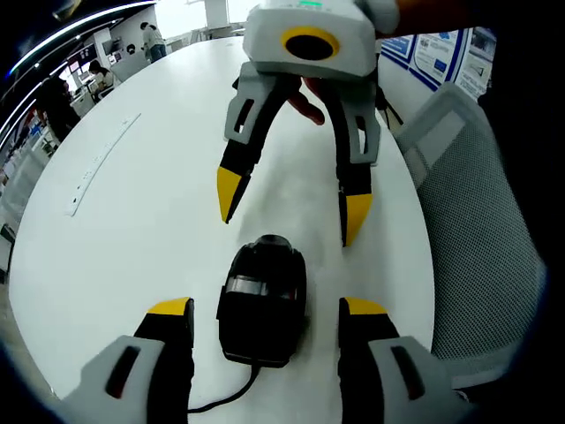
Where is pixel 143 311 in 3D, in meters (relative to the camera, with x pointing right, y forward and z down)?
(-0.136, 0.139, 0.100)

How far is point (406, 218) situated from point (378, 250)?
0.235 feet

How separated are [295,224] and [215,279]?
0.319 ft

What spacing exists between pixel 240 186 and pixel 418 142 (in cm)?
34.1

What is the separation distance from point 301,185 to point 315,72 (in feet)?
0.46

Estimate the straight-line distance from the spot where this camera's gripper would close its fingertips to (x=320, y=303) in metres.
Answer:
0.06

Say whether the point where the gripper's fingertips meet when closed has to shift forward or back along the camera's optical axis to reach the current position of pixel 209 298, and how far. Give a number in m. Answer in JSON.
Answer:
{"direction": "forward", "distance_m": 0.039}

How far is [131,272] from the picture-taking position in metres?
0.16

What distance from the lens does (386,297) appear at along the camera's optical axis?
0.15m

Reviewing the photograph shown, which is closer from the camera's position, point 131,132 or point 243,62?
point 131,132

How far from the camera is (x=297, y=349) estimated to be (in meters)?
0.13

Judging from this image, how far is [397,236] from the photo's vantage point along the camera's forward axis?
188 millimetres

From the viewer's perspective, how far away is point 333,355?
129 mm

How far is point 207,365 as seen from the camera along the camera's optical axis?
121 mm

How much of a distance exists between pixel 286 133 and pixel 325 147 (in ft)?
0.21

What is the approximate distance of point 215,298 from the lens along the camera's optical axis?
155 millimetres

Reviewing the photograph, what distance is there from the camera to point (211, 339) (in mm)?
135

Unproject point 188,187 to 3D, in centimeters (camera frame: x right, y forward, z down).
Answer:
(-10.7, 21.4, -3.5)

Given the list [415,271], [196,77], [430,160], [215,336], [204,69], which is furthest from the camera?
[204,69]

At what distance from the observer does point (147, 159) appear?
24.2 cm

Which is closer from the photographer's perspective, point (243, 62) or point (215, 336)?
point (215, 336)

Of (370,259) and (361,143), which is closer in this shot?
(370,259)

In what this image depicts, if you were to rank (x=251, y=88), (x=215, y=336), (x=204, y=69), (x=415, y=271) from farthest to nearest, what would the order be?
(x=204, y=69) → (x=415, y=271) → (x=215, y=336) → (x=251, y=88)

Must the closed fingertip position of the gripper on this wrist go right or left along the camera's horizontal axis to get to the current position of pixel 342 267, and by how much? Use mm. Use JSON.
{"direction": "right", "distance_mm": 64}

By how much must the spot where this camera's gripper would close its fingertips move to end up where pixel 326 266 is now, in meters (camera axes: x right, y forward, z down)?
(0.047, 0.057, -0.009)

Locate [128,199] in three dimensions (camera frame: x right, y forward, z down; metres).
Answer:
(-0.207, 0.205, -0.023)

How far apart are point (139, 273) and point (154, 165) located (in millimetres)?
162
